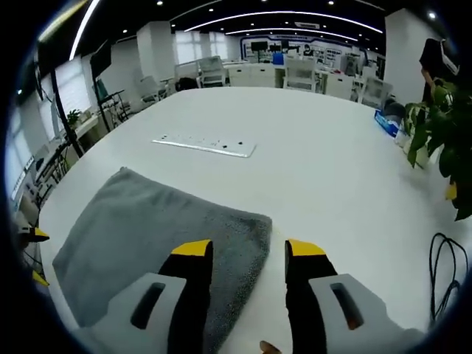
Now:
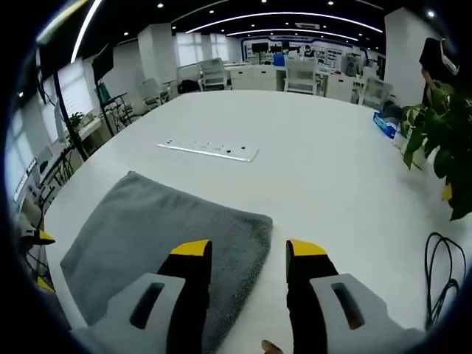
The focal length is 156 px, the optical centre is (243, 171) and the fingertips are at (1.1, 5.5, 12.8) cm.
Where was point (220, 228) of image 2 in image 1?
[214, 229]
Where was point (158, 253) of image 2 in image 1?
[151, 252]
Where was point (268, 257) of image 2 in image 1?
[267, 260]
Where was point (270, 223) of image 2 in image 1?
[269, 224]
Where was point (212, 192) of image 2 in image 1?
[206, 189]
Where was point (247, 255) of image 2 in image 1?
[244, 258]
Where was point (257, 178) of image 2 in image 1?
[254, 174]
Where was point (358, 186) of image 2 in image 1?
[360, 184]
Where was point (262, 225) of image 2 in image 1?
[260, 226]
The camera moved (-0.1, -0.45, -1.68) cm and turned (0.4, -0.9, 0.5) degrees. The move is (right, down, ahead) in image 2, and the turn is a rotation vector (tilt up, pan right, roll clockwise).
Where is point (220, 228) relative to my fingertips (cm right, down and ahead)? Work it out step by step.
Match in image 1: (214, 229)
Lens distortion: small
Corrected for the turn = (214, 229) rotated by (-0.4, 0.9, -0.5) degrees = (217, 230)
Shift in x = 217 - 220 = -3 px, too small to triangulate
Depth by eye ≈ 20.8 cm
Right of the camera ≈ -3.3 cm
Down from the camera ≈ 8.1 cm
Offset = (right, down, depth) - fingertips = (-3.3, 8.1, 20.8) - (1.1, 5.5, 12.8) = (-4.4, 2.6, 8.0) cm
If I closed now, would that point be between the fingertips? no
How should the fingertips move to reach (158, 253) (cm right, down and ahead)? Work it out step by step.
Match in image 1: (151, 252)
Lens distortion: too large to triangulate
Depth by eye ≈ 17.9 cm
Right of the camera ≈ -12.3 cm
Down from the camera ≈ 11.8 cm
Offset = (right, down, depth) - fingertips = (-12.3, 11.8, 17.9) - (1.1, 5.5, 12.8) = (-13.4, 6.3, 5.1) cm
If I closed now, would that point be between the fingertips? no
